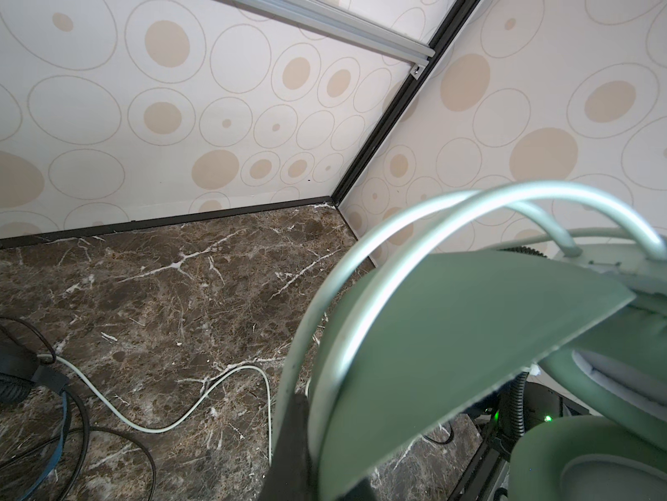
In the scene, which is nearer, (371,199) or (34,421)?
(34,421)

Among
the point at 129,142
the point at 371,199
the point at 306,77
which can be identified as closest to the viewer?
the point at 129,142

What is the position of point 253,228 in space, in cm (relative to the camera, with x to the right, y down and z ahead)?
(-20.1, -4.9, 68.0)

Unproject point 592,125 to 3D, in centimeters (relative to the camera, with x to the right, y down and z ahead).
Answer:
(44.2, -20.1, 51.6)

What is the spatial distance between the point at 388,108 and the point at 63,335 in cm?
80.3

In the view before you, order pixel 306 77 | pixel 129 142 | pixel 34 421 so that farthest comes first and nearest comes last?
pixel 306 77 > pixel 129 142 > pixel 34 421

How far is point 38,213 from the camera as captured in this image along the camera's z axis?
441mm

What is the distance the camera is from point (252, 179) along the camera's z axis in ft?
2.23

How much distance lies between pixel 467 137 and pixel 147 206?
28.09 inches

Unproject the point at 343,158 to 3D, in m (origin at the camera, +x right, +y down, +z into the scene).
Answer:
(0.026, -0.251, 0.826)

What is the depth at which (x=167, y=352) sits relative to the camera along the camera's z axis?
0.45 metres

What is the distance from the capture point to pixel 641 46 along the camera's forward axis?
46.4 centimetres

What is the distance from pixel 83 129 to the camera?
1.285ft

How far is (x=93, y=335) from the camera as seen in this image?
0.41 meters

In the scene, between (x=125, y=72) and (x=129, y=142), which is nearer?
(x=125, y=72)

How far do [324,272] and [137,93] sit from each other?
499 millimetres

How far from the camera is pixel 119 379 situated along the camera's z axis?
40.0cm

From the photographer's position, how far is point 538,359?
64mm

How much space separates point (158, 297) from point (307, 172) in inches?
18.71

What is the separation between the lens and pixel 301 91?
1.829ft

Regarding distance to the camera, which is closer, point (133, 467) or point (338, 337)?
point (338, 337)

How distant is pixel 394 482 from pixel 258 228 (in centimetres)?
56.5

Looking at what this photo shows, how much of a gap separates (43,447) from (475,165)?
34.03 inches
